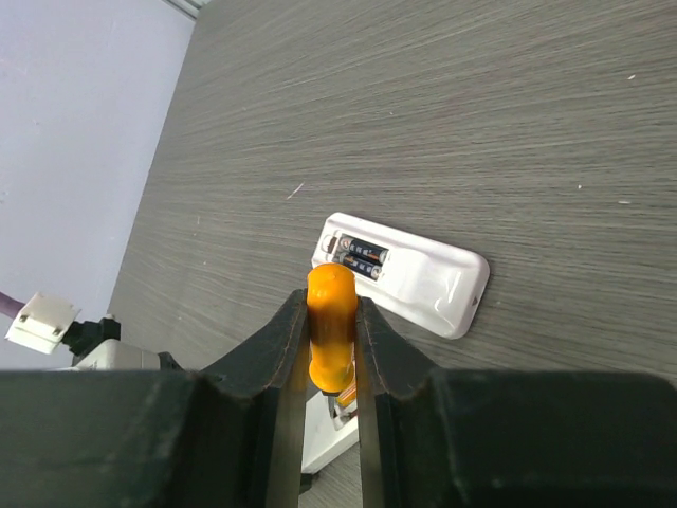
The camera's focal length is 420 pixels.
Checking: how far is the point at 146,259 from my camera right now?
59.7cm.
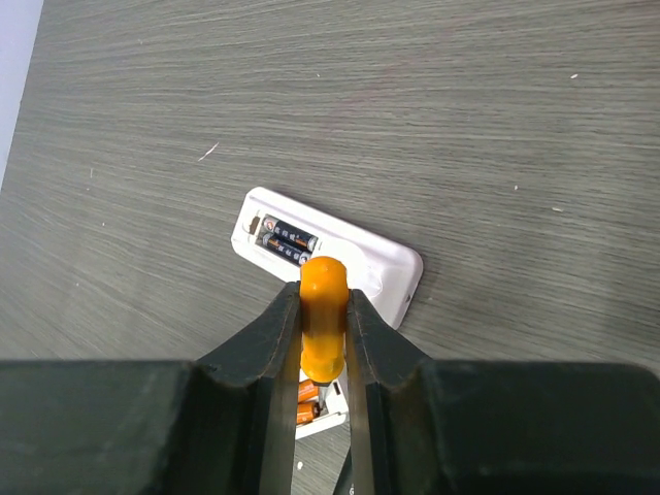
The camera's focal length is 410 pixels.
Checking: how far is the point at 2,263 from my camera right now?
52.9cm.
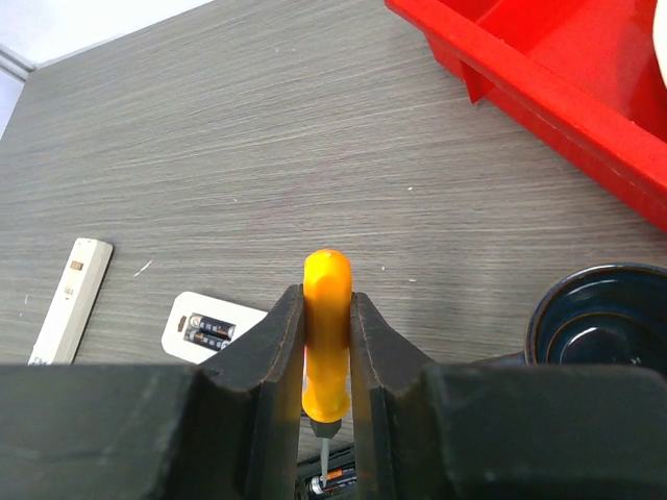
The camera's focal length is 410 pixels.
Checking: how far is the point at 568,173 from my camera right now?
23.4cm.
